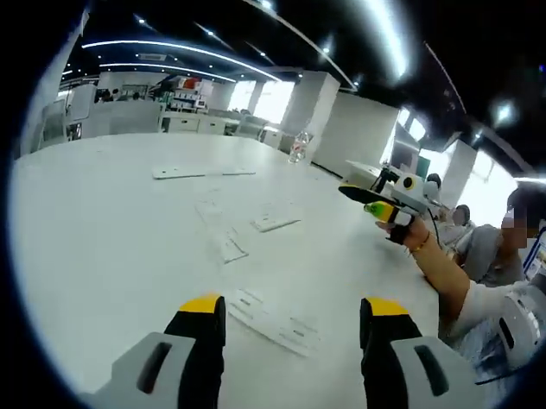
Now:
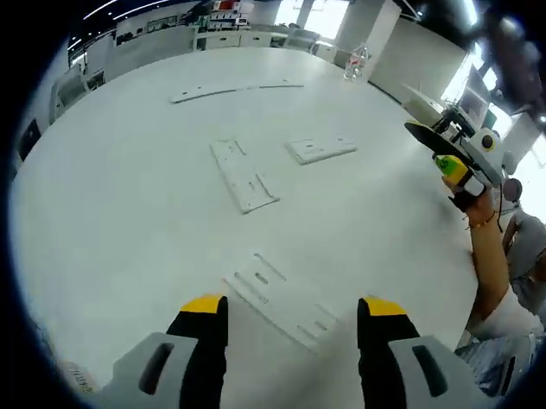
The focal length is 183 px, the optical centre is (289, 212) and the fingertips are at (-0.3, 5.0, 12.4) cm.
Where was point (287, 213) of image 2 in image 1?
[257, 263]
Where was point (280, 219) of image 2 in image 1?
[253, 267]
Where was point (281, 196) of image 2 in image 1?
[249, 252]
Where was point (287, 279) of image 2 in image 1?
[267, 304]
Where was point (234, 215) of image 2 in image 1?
[217, 264]
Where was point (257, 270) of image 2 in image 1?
[242, 297]
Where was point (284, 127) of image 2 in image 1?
[245, 206]
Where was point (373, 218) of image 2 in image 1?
[328, 266]
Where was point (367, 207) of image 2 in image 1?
[320, 259]
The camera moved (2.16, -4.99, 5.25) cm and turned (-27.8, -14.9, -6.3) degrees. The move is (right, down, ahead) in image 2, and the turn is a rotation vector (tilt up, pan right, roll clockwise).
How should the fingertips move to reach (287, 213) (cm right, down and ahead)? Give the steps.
Match in image 1: (257, 263)
Lens distortion: small
With the camera's turn undone = (257, 263) rotated by (27.8, 14.9, 6.3) degrees = (306, 171)
Shift in y = 171 - 213 = -42 px
Pixels from centre = 171 - 212 = -41 px
Depth = (focal length * move down - pixels from centre * move ahead) / shift = (183 * (-4.99) - (-41) * 5.25) / (-42) = (-913.17 - (-215.25)) / (-42) = -697.92 / (-42) = 16.6 cm
Right of the camera = (x - centre x) * depth / focal length = (287 - 289) * 16.6 / 183 = -0.2 cm
Down from the camera = (y - centre y) * depth / focal length = (213 - 212) * 16.6 / 183 = 0.1 cm
From the fingertips = (right, down, depth) - fingertips = (-0.2, 0.1, 16.6) - (-0.3, 5.0, 12.4) = (0.1, -4.9, 4.2) cm
Is that point where the fingertips would close? no
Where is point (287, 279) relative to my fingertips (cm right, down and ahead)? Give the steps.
Match in image 1: (267, 304)
Lens distortion: too large to triangulate
Depth ~ 14.2 cm
Right of the camera ~ -0.2 cm
Down from the camera ~ 5.4 cm
From the fingertips = (right, down, depth) - fingertips = (-0.2, 5.4, 14.2) - (-0.3, 5.0, 12.4) = (0.1, 0.4, 1.8) cm
Is that point where the fingertips would close? no
